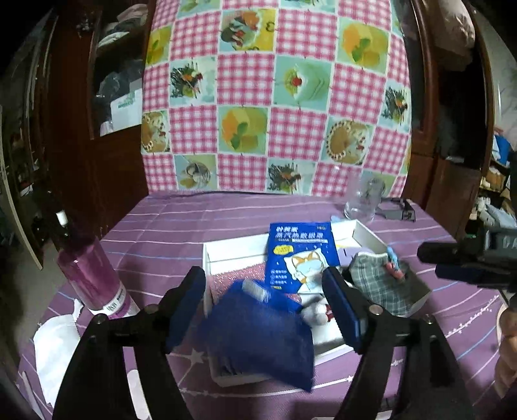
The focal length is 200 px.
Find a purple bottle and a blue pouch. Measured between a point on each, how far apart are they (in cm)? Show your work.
Purple bottle: pixel (106, 292), depth ≈ 13.6 cm
Blue pouch: pixel (300, 250), depth ≈ 26.5 cm
Difference across the image ≈ 20.5 cm
Depth difference = 26.5 - 13.6 = 12.9 cm
Total distance = sqrt(difference across the image^2 + depth difference^2) = sqrt(20.5^2 + 12.9^2) = 24.2 cm
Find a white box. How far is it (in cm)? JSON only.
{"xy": [225, 256], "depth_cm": 29.4}
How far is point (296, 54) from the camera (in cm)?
29.8
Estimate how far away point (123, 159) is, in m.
0.490
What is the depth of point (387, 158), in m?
0.425
